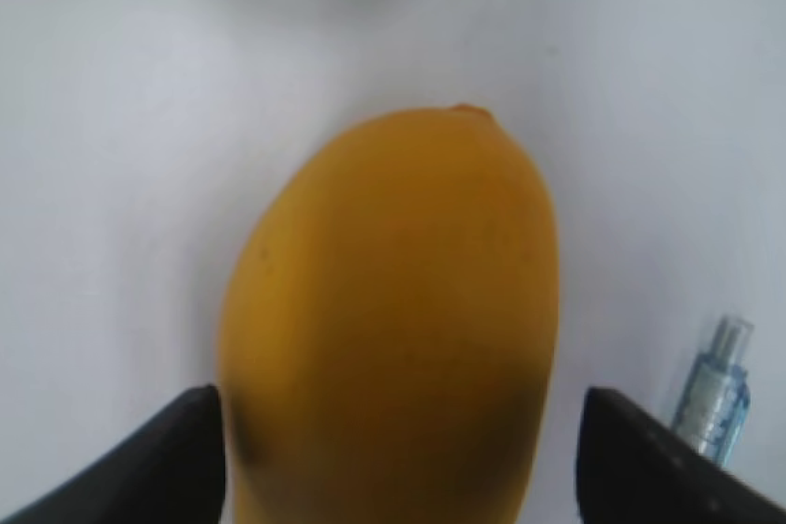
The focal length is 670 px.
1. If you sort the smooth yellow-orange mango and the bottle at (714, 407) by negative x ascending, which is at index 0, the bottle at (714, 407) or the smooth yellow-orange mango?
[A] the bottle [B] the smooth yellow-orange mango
A
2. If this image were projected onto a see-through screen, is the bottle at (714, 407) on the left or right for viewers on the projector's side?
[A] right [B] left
A
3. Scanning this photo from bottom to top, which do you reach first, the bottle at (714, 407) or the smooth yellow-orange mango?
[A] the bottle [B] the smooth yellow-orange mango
A
